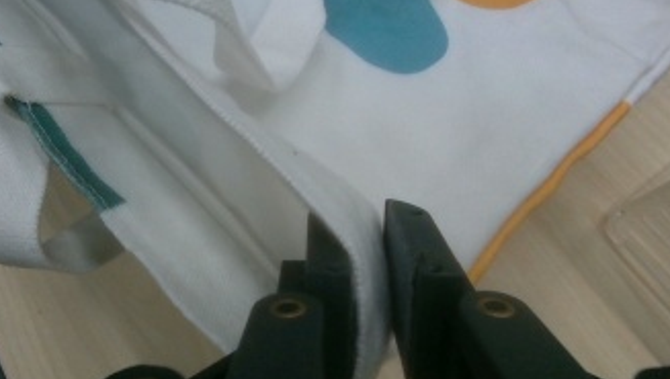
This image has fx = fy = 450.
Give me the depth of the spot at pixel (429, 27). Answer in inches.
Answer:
8.9 inches
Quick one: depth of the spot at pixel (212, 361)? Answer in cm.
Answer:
17.2 centimeters
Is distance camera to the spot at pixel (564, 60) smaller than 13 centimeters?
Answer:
No
